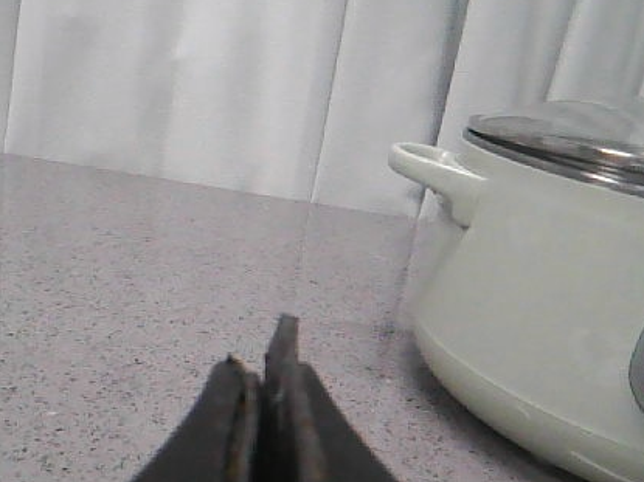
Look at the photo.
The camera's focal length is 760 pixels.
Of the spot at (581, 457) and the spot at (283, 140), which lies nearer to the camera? the spot at (581, 457)
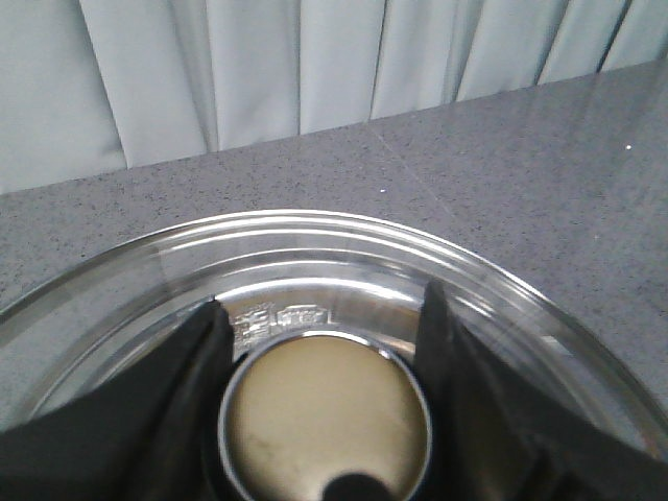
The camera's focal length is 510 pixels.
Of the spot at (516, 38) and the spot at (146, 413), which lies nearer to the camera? the spot at (146, 413)
